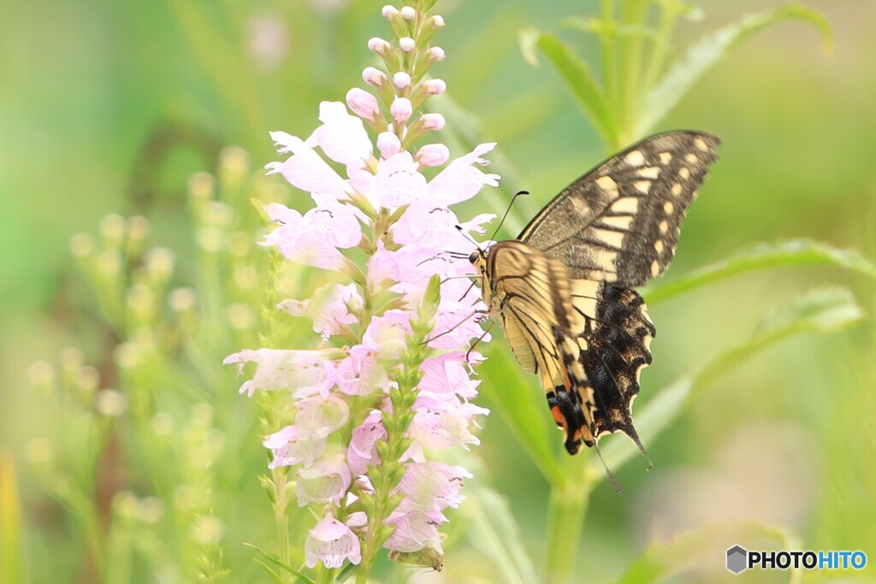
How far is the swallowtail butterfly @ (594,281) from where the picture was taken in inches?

12.5 inches

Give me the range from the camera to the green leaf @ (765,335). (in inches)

12.5 inches

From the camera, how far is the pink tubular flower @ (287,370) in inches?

9.8 inches

